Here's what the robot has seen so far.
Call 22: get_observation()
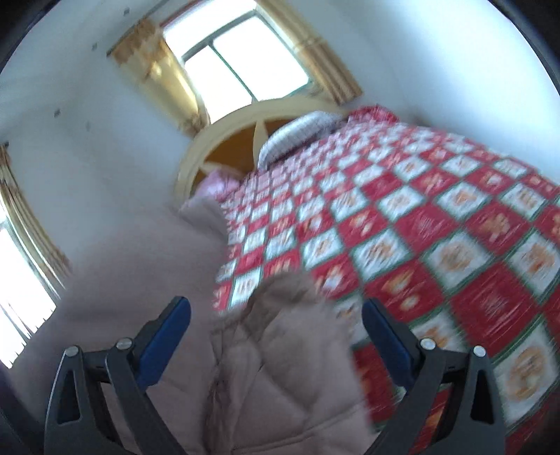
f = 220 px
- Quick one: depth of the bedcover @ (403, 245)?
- 0.29 m
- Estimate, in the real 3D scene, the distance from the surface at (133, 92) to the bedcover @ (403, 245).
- 2.38 m
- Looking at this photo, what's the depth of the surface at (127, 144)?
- 1.66 m
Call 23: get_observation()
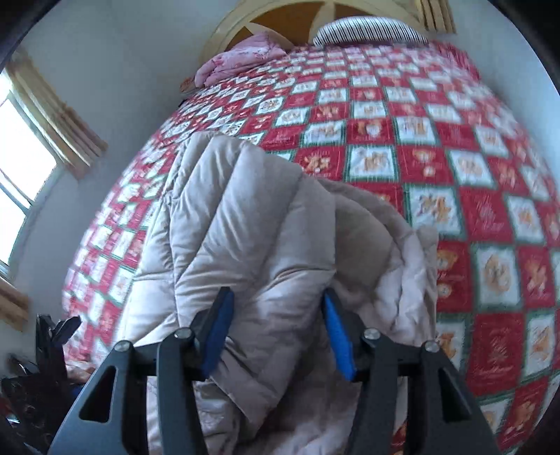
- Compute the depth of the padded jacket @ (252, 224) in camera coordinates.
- 0.13 m
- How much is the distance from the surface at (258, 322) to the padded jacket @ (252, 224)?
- 0.06 m
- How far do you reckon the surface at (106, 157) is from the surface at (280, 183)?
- 1.90 m
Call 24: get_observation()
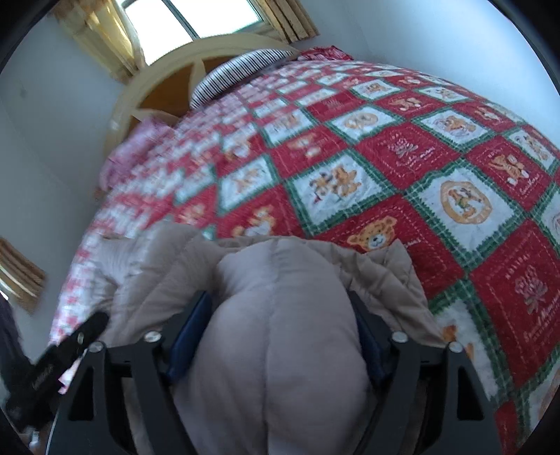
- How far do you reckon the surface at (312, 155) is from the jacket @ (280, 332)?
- 0.23 m
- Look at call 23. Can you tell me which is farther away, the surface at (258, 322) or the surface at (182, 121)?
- The surface at (182, 121)
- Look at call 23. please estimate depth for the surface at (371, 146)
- 0.33 m
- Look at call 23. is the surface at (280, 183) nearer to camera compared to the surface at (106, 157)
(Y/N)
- Y
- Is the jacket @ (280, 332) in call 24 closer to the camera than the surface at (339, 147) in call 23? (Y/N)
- Y
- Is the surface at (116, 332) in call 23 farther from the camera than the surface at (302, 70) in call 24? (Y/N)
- N
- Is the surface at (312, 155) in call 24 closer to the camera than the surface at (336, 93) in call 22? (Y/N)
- Y
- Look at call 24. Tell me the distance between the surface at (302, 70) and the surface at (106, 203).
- 1.16 m
